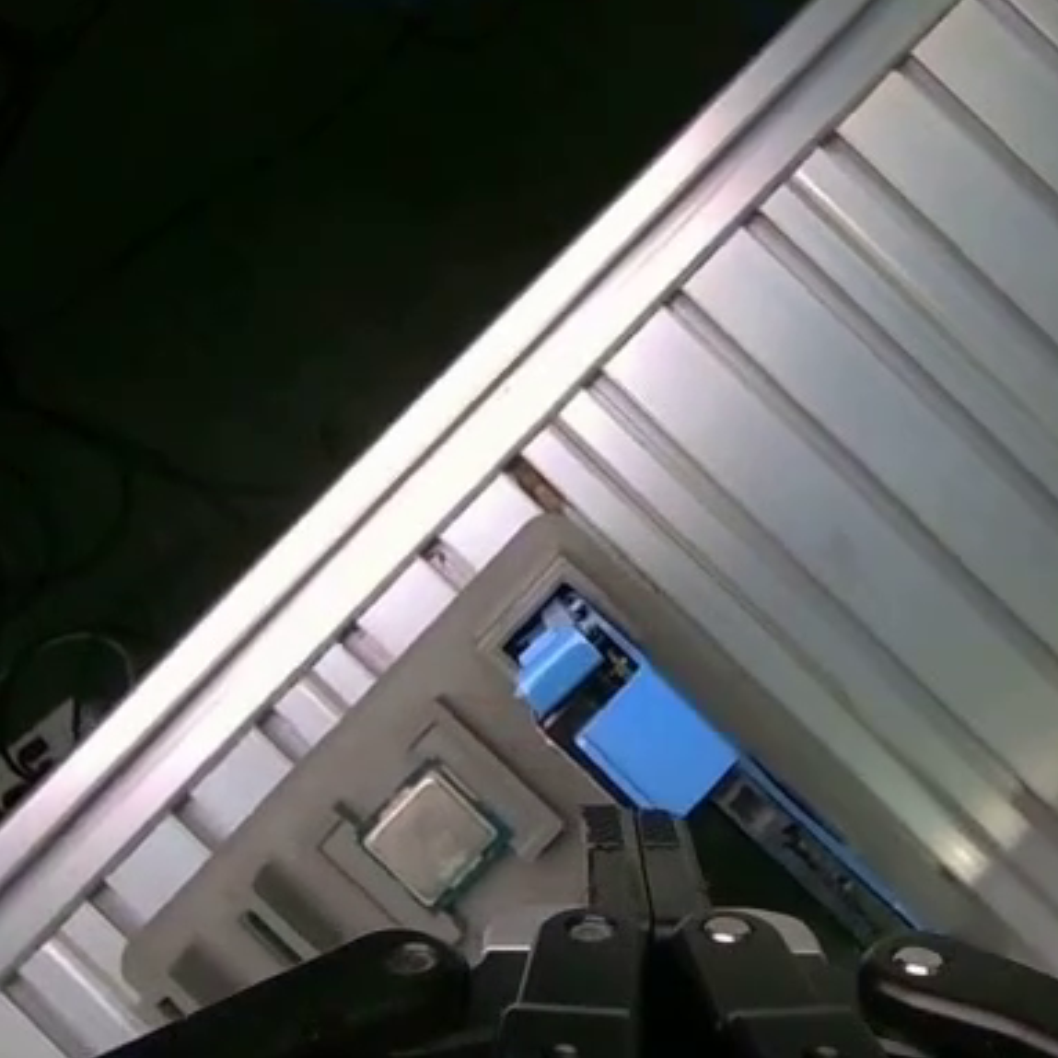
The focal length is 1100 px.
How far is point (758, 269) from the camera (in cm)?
37.9
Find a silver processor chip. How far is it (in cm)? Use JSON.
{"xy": [432, 835], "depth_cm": 34.4}
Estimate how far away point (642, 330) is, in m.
0.376
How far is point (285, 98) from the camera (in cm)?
120.0
